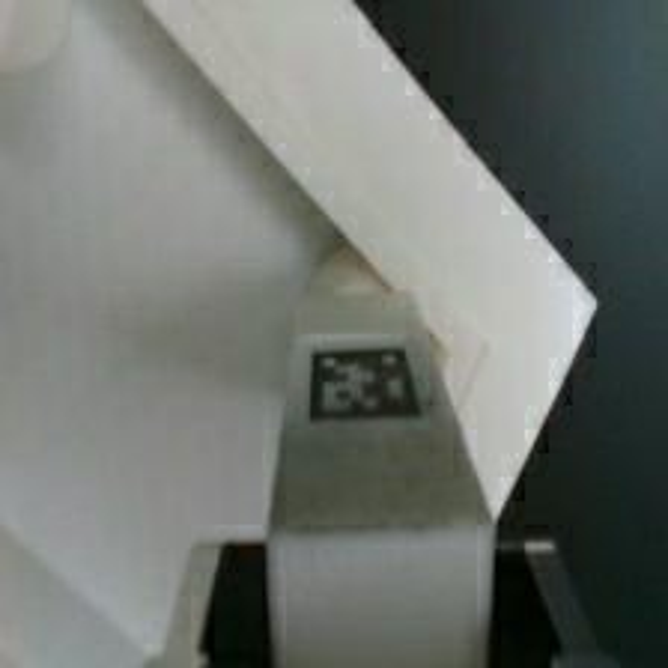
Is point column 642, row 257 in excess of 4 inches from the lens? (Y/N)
Y.
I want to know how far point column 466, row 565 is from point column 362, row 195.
The distance is about 2.6 inches.
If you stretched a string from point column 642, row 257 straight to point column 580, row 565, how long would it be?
Roughly 2.5 inches.
